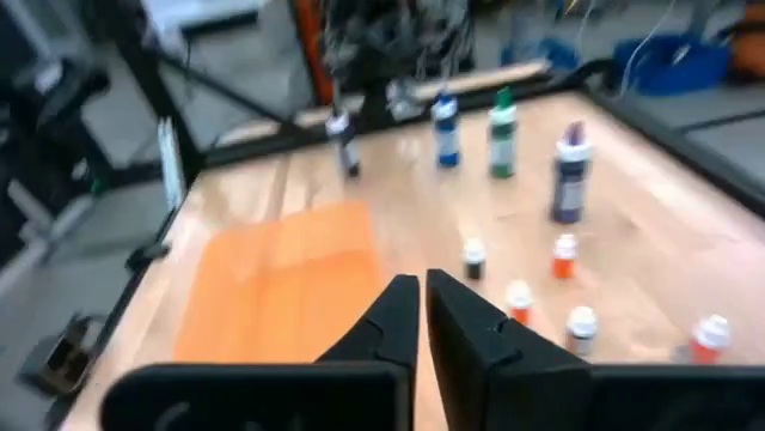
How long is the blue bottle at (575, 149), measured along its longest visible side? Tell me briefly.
Best guess, 112 mm.

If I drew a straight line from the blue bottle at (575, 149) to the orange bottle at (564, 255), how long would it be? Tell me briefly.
Approximately 111 mm.

